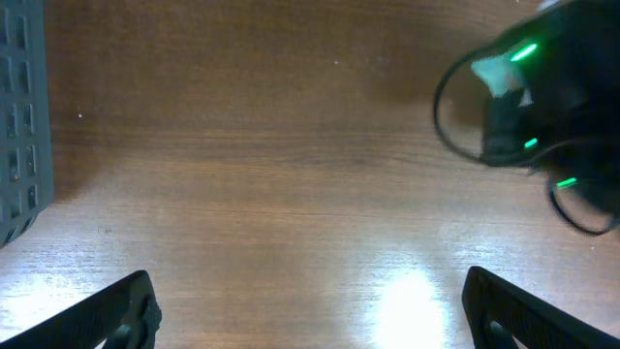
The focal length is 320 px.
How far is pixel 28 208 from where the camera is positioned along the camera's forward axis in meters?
0.295

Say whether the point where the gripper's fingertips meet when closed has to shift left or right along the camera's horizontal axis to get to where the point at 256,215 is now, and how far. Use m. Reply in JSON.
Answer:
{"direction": "left", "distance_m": 0.063}

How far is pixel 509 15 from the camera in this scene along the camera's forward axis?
36.9 cm

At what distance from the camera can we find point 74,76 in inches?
12.65

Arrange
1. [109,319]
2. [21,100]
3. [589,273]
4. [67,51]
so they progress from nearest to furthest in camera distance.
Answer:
[109,319]
[21,100]
[67,51]
[589,273]

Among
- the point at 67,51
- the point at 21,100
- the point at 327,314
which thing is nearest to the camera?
the point at 21,100

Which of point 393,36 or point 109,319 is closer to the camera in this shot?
point 109,319

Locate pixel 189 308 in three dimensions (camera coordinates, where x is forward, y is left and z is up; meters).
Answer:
(0.381, 0.148, -0.162)

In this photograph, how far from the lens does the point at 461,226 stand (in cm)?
41.0

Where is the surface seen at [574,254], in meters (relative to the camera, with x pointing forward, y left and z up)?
(0.441, -0.375, -0.112)

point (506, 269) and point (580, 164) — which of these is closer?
point (580, 164)

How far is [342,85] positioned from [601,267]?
0.460m

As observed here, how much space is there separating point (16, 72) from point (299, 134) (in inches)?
10.44

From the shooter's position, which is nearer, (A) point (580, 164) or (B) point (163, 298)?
(A) point (580, 164)

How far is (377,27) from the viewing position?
35.2cm

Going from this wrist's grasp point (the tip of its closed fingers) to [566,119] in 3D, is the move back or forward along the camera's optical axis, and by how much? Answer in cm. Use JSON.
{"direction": "forward", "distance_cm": 7.7}

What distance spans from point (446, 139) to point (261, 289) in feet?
0.964

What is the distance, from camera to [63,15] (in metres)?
0.311

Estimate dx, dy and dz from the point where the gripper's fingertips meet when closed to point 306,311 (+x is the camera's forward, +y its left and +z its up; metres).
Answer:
(0.307, 0.004, -0.141)

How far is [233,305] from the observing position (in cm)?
38.8

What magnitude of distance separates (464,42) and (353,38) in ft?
0.442

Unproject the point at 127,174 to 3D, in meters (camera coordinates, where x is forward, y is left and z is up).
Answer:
(0.345, 0.202, 0.002)

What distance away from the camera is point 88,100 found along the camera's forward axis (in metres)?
0.327

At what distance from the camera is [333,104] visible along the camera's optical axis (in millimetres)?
361

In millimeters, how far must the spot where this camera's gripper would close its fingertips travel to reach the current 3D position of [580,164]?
176

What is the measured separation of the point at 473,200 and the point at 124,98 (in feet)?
1.410

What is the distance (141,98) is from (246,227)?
182 mm
